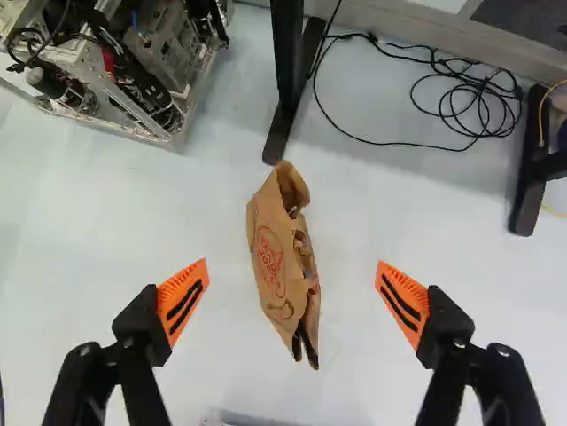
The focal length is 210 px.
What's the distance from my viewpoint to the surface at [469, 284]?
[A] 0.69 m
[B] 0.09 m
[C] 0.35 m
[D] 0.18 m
A
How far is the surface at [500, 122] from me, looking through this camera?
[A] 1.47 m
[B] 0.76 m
B
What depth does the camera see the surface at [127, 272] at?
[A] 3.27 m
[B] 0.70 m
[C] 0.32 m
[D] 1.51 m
B
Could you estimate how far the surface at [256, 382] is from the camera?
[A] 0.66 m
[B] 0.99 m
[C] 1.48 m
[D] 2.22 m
A
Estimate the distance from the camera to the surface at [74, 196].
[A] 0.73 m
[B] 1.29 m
A
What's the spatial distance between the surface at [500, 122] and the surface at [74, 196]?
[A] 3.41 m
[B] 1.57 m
B
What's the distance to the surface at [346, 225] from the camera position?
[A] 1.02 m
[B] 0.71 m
B
